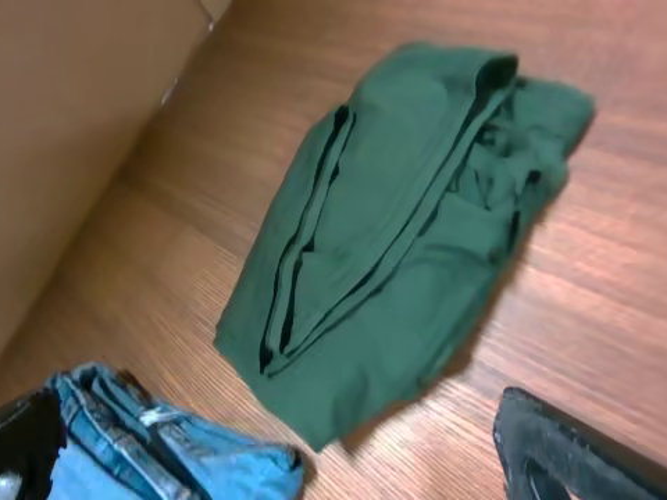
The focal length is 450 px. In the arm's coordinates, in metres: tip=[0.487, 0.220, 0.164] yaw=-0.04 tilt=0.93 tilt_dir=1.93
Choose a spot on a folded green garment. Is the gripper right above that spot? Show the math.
Folded green garment: pixel (392, 236)
Going straight down, the gripper lands at: (428, 422)
Gap right in the picture: about 0.001 m
Gap up in the picture: about 0.087 m
Picture right, in the arm's axes = (cos(yaw), sin(yaw)) = (cos(-0.04), sin(-0.04)) = (0.999, -0.040)
Picture up, in the arm's axes = (-sin(yaw), cos(yaw)) = (0.040, 0.999)
Move = gap right * picture right + gap up * picture up = 0.001 * (0.999, -0.040) + 0.087 * (0.040, 0.999) = (0.004, 0.087) m
Target = tip + move = (0.487, 0.220) + (0.004, 0.087) = (0.491, 0.307) m
Distance to move = sqrt(0.004^2 + 0.087^2) = 0.087 m
Lined up (within 0.02 m)? 0.087 >= 0.02, so no
